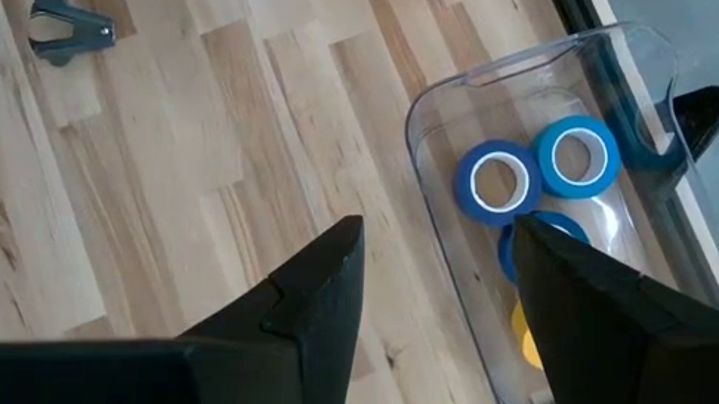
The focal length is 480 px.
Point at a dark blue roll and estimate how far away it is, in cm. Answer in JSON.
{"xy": [503, 151], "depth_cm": 34.7}
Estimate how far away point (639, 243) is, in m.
0.373
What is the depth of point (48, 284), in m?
0.347
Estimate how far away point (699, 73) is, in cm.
128.7
